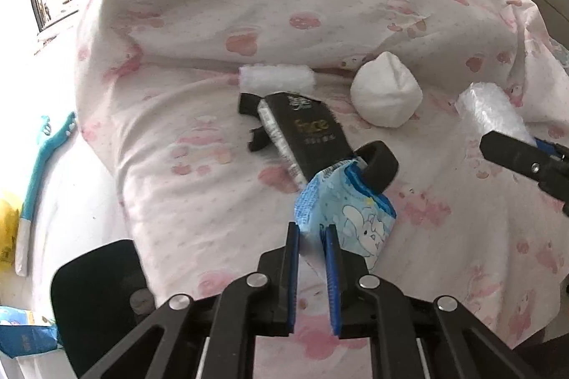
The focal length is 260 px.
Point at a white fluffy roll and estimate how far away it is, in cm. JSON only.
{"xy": [276, 79], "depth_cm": 20.3}
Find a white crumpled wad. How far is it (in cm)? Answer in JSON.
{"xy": [385, 95], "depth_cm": 21.1}
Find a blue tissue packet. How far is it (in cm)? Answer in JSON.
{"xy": [347, 209], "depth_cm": 14.4}
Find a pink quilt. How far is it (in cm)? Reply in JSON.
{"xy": [230, 16], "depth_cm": 21.1}
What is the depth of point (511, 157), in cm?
11.5
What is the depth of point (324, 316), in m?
0.131
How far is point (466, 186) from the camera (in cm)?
21.1
